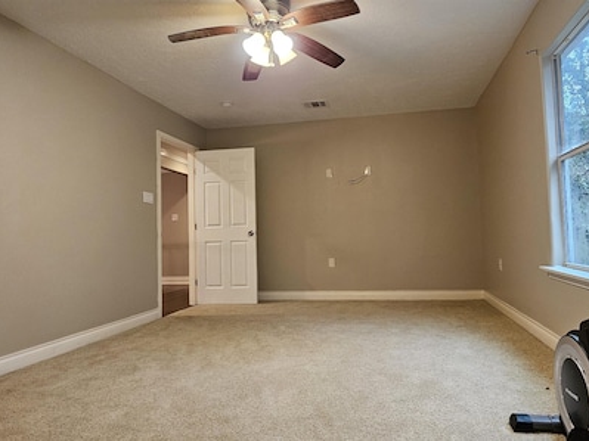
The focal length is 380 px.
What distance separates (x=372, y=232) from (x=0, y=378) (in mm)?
3618

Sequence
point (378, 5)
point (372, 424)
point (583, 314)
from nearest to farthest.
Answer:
point (372, 424), point (583, 314), point (378, 5)

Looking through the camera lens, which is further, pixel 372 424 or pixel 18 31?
pixel 18 31

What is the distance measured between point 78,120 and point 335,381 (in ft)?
9.18

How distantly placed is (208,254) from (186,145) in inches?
54.0

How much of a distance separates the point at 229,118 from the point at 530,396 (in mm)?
4180

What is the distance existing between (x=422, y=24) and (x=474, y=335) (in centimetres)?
233

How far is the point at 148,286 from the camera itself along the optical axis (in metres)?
3.95

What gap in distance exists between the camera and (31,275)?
8.97 feet

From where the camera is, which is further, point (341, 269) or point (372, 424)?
point (341, 269)

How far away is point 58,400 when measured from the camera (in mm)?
2007

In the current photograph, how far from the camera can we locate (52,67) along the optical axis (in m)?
2.95

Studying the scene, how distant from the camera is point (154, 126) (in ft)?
13.6

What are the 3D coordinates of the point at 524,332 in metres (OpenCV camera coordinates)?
(1.78, 0.86, 2.77)

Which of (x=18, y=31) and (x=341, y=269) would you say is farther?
(x=341, y=269)

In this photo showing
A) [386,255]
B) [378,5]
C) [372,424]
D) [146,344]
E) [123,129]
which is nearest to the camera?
[372,424]

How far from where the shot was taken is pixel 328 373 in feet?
7.11

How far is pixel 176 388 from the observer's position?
207 cm

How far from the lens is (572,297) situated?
6.65ft

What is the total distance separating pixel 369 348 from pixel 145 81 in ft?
10.1

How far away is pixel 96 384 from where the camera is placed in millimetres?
2201

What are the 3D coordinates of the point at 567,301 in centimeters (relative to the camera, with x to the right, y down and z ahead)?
(160, 47, 209)

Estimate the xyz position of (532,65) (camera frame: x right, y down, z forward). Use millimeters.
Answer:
(1642, -1067, 2476)
